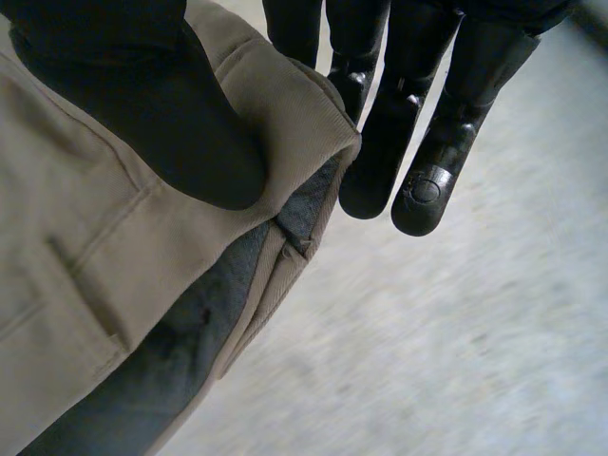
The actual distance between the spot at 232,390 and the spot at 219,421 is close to 0.04 m.
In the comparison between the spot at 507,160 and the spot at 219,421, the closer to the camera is the spot at 219,421.
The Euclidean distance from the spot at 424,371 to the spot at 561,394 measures 0.23 m.
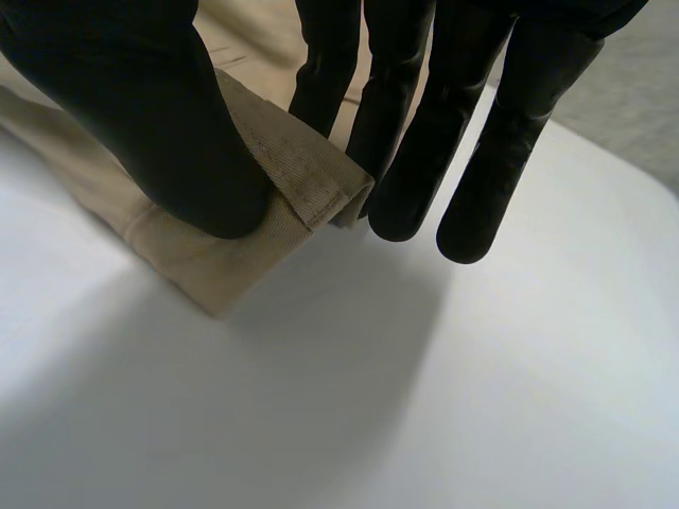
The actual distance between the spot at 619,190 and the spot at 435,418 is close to 0.43 m.
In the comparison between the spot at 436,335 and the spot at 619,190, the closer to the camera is the spot at 436,335.
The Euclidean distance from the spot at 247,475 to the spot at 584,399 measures 0.14 m.
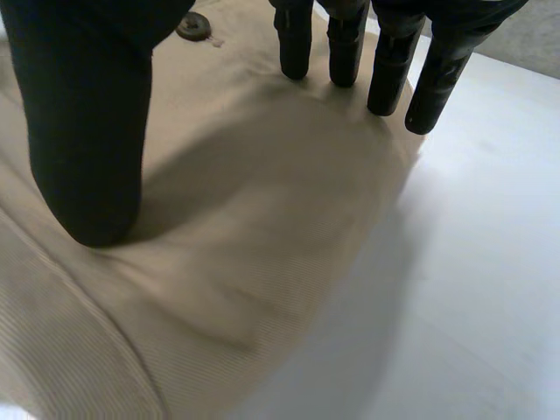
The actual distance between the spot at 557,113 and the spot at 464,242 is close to 0.25 m.
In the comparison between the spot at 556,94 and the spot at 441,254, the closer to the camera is the spot at 441,254.
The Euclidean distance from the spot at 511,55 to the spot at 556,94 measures 0.12 m.
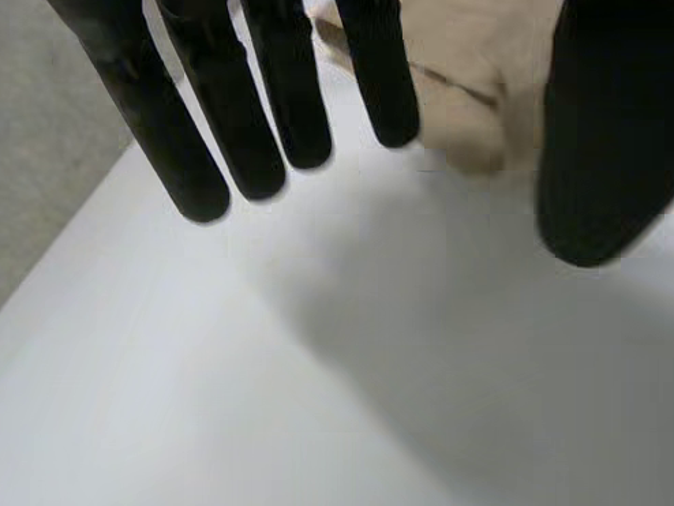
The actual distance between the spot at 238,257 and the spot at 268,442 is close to 0.11 m.
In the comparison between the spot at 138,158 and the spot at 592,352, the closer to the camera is the spot at 592,352.
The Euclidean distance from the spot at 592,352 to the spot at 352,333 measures 0.08 m.
